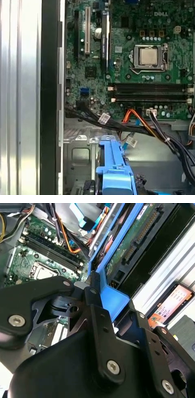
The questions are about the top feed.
In camera coordinates, the bracket at (115,181) has a depth of thirteen centimetres.
Pixel (189,149) has a depth from the camera of thirty-seven centimetres.
Between pixel (26,146) and pixel (193,169), the one more in the foreground is pixel (193,169).
The distance from the camera to pixel (43,51) is twenty-six centimetres.
Measured from the camera, pixel (125,120) is thirty-seven centimetres away.
